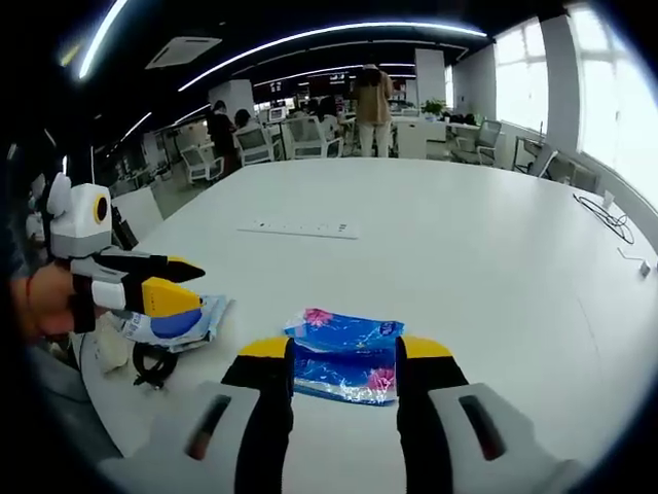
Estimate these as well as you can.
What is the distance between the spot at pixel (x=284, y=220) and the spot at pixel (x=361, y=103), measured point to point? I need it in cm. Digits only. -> 236.5
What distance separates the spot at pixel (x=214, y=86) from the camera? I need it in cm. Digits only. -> 385.8
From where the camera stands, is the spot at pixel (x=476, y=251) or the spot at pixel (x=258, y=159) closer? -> spot at pixel (x=476, y=251)
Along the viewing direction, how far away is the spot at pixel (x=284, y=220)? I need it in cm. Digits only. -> 51.0
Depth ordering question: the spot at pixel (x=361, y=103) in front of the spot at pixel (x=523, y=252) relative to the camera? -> no
